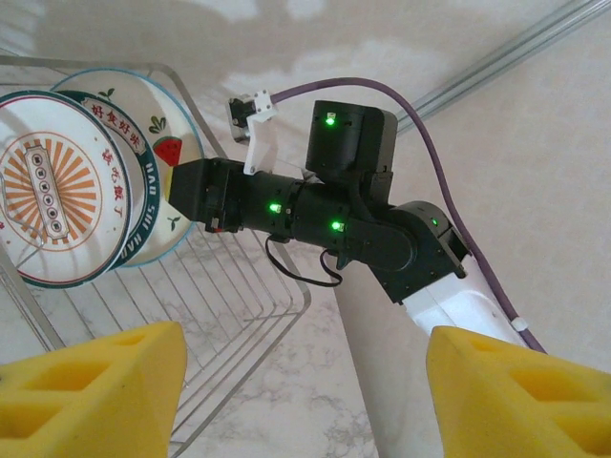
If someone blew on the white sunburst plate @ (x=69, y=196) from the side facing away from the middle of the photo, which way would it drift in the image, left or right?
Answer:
right
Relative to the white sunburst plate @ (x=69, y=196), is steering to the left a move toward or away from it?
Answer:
toward
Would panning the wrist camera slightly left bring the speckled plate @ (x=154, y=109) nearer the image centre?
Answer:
yes
